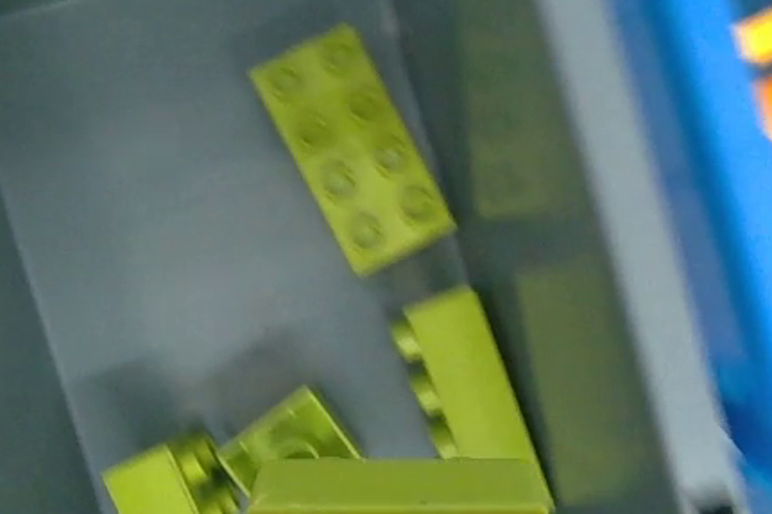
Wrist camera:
How much is the width of the lime green brick at [326, 97]? Answer: Roughly 31 mm.
Where along the depth axis is the lime green brick at [326, 97], counting from the camera? Answer: 195 mm.
How long is the lime green brick at [326, 97] from one end to the other? Answer: Roughly 65 mm.
